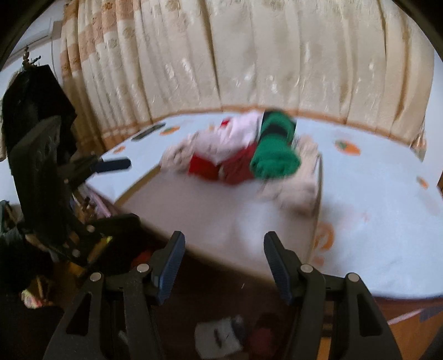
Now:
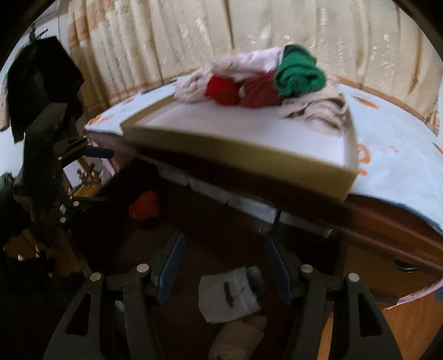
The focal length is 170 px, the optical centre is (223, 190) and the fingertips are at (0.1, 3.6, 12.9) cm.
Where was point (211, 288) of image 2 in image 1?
[205, 333]
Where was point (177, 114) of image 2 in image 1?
[164, 190]
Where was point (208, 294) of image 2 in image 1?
[202, 337]
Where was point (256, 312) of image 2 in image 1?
[240, 351]
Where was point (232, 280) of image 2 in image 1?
[220, 328]
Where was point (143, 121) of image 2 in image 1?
[133, 198]
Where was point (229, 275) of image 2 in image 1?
[218, 323]
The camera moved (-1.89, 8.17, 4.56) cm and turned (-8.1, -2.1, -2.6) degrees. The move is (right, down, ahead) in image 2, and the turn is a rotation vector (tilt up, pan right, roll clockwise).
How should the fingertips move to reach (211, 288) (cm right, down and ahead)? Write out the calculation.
Same point in image 1: (205, 333)
Lens distortion: too large to triangulate
Depth by eye ≈ 21.4 cm
Right of the camera ≈ -1.7 cm
Down from the camera ≈ 14.0 cm
Offset = (right, down, depth) - fingertips = (-1.7, 14.0, 21.4) - (0.1, 3.6, 12.9) = (-1.8, 10.4, 8.5) cm
If I closed now, would that point be between the fingertips? no
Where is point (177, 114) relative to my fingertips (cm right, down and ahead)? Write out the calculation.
Same point in image 1: (164, 190)
Lens distortion: too large to triangulate
Depth by eye ≈ 26.9 cm
Right of the camera ≈ -8.1 cm
Down from the camera ≈ -13.4 cm
Offset = (right, down, depth) - fingertips = (-8.1, -13.4, 26.9) - (0.1, 3.6, 12.9) = (-8.2, -17.0, 14.0) cm
If I closed now, would that point be between the fingertips? no
